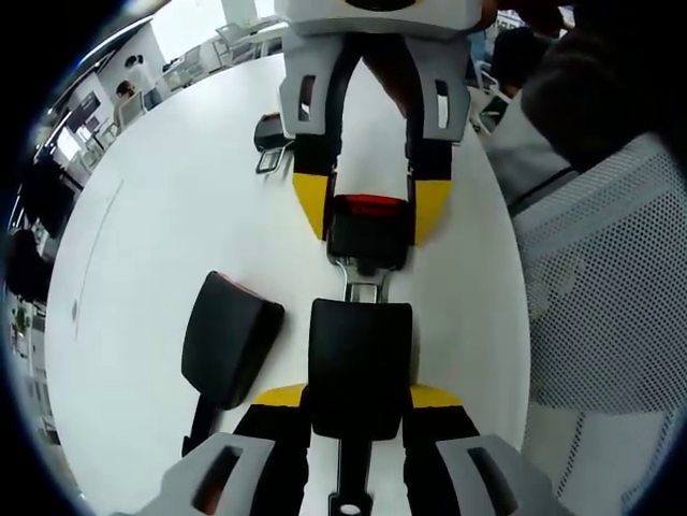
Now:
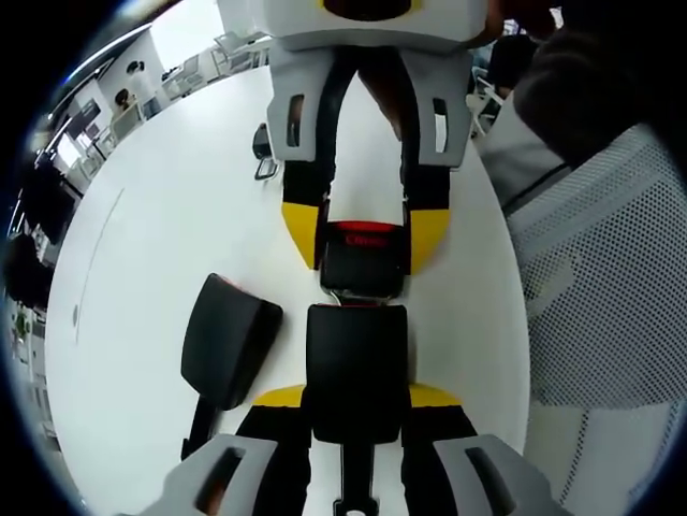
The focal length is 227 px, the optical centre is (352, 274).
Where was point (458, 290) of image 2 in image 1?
[462, 292]
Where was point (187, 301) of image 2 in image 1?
[187, 298]
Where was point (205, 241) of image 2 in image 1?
[205, 236]
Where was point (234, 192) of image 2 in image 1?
[235, 186]
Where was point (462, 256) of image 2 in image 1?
[466, 257]
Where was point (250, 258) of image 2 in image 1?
[251, 255]
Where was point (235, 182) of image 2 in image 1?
[236, 175]
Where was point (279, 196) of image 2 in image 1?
[281, 190]
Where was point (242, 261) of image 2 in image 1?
[242, 258]
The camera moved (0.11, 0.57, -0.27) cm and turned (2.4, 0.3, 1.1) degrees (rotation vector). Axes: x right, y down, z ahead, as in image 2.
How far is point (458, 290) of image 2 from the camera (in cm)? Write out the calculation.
Match in image 1: (462, 292)
Lens distortion: too large to triangulate
Estimated depth ≈ 14.2 cm
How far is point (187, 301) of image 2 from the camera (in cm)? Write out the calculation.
Match in image 1: (187, 298)
Lens distortion: too large to triangulate
Estimated depth ≈ 14.3 cm
